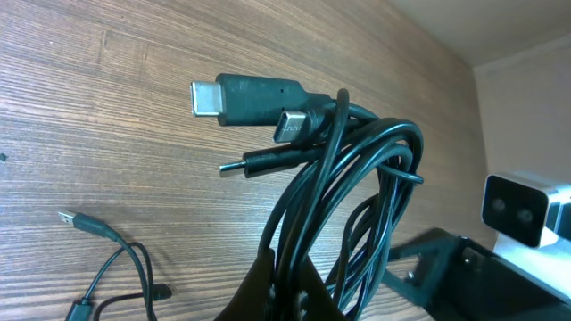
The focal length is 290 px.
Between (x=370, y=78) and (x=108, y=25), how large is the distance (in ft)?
1.36

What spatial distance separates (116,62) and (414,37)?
63.3cm

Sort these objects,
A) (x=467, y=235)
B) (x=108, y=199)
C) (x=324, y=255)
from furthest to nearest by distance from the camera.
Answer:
(x=467, y=235) → (x=324, y=255) → (x=108, y=199)

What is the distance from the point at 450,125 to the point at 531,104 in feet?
0.85

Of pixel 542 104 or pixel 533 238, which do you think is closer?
pixel 533 238

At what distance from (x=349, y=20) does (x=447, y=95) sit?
37.0 centimetres

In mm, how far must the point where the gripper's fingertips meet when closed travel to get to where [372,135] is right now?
53

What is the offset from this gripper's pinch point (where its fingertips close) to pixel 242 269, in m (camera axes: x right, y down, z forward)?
(-0.048, 0.087, 0.226)

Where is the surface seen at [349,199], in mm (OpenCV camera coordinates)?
(97, 59, 447)

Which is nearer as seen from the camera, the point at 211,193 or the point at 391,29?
the point at 211,193

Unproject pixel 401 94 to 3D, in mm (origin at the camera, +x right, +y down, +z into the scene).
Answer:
(234, -137, 587)

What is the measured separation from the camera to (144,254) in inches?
10.44

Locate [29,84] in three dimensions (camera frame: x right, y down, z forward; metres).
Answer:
(-0.209, -0.063, 0.234)

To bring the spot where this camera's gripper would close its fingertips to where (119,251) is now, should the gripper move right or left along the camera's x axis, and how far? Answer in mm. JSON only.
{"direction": "left", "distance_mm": 146}

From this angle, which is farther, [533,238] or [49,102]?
[49,102]

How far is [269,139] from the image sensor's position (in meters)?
0.37

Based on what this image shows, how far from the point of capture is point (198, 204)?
11.92 inches

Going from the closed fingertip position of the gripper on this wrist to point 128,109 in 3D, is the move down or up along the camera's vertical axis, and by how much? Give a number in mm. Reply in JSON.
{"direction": "up", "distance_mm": 84}

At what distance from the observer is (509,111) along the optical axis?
793 millimetres

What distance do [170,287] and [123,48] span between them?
0.24m

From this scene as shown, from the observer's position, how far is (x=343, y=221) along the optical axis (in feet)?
1.41

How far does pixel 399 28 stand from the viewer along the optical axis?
2.055 ft

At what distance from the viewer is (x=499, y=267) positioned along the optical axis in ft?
0.65

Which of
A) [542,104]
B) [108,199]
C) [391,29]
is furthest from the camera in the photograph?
[542,104]

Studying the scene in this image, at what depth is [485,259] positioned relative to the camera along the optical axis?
0.21 metres

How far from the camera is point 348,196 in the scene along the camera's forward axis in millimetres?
446

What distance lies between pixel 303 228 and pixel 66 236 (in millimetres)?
239
